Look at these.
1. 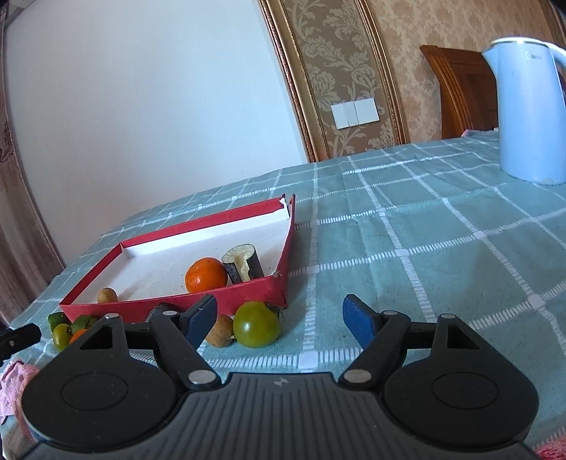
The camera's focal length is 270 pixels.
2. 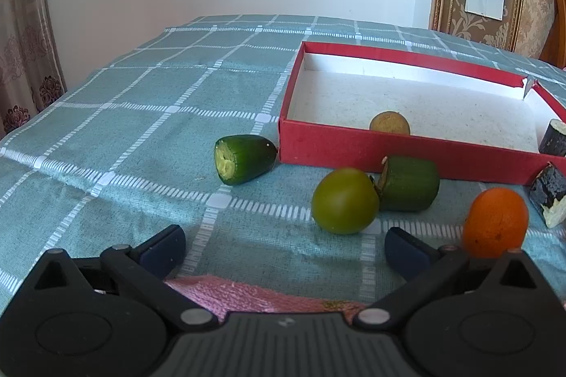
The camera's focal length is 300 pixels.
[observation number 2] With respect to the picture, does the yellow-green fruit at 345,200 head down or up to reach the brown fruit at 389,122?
up
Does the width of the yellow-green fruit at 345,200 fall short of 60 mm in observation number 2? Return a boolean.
True
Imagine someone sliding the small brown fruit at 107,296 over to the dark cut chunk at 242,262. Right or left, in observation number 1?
right
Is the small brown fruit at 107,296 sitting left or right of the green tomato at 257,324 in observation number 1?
left
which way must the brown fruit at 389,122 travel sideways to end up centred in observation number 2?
left
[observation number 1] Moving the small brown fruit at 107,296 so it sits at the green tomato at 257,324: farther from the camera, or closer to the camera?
closer
